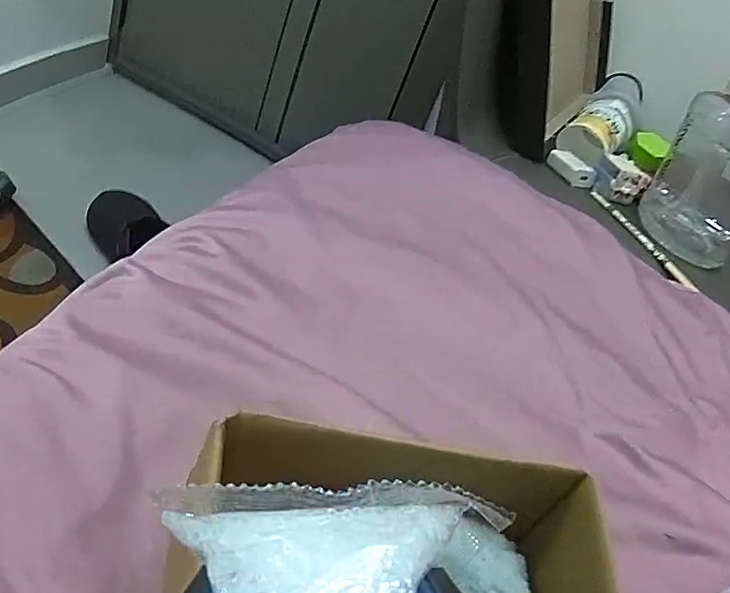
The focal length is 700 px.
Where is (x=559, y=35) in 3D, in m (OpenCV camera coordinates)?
(0.232, -0.320, 0.778)

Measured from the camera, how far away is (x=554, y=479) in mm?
270

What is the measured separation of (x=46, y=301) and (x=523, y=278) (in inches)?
29.22

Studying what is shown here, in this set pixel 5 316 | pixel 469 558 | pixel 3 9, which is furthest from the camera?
pixel 3 9

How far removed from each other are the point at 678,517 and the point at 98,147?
1233 millimetres

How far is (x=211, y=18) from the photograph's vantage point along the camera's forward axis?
52.99 inches

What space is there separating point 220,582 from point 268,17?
51.78 inches

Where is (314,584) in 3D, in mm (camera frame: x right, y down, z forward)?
(-10, 56, 128)

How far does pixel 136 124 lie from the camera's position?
1383 millimetres

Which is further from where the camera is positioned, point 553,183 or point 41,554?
point 553,183

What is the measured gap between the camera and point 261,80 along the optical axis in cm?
136.1

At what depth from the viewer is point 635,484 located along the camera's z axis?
0.40 meters

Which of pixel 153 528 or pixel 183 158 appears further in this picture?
pixel 183 158

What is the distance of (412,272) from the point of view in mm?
474

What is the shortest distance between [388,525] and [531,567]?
17.6 cm

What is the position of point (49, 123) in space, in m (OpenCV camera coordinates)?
(-0.634, -0.376, 1.303)

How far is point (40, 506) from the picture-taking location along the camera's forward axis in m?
0.28

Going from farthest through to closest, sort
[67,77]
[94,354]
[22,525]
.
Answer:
1. [67,77]
2. [94,354]
3. [22,525]

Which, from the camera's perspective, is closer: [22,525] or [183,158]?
[22,525]

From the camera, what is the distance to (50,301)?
0.97 m

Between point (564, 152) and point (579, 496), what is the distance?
22.84 inches

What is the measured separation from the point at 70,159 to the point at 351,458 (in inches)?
46.28

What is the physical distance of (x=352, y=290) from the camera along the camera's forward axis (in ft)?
1.47
